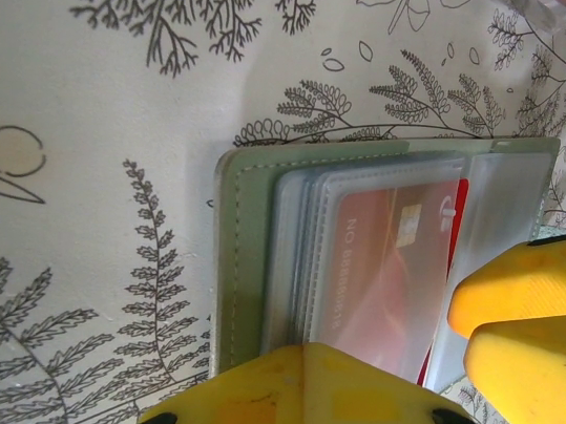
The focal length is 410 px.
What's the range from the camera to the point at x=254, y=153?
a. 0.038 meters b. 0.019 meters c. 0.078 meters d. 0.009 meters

c.

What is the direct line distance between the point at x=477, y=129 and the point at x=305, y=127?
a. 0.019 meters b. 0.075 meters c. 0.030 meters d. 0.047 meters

b.

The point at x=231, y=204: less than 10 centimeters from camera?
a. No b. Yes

b.

